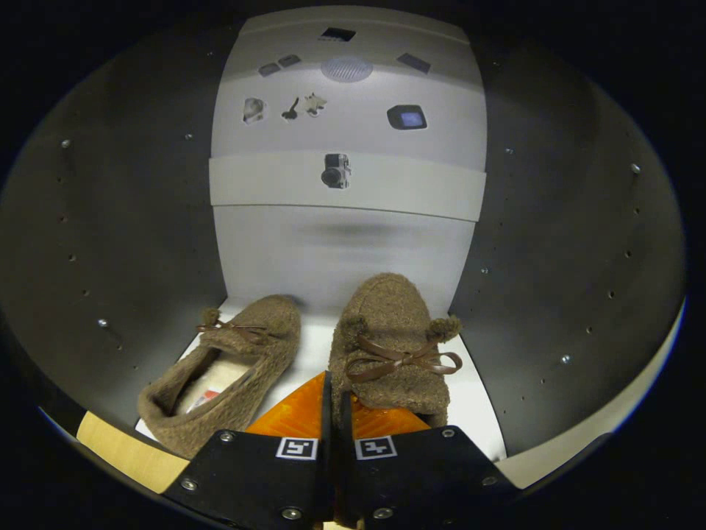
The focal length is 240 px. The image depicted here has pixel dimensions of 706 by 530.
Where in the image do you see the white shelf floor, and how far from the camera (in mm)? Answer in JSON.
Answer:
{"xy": [478, 412], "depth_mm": 169}

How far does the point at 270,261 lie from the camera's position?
0.301 meters

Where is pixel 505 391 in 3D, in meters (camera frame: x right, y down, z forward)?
(0.147, 0.132, 0.162)

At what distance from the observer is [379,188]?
26.0cm

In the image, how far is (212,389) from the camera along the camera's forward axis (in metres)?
0.150

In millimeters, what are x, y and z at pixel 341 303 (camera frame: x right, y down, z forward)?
(-15, 61, 327)

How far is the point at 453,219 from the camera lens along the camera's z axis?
273 millimetres

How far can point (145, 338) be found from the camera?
0.151 m

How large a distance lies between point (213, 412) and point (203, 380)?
75 mm

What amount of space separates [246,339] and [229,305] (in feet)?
0.576

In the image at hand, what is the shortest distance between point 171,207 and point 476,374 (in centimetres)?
38.6

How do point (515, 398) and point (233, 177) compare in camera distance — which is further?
point (233, 177)

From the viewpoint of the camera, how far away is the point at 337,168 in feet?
0.825

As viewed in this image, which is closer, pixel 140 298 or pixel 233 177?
pixel 140 298

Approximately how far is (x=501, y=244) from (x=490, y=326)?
0.099 meters

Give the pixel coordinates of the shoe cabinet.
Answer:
(114, 243)

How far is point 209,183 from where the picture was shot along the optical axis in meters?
0.249

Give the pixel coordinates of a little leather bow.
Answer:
(402, 359)

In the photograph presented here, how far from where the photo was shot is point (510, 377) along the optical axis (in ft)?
0.531
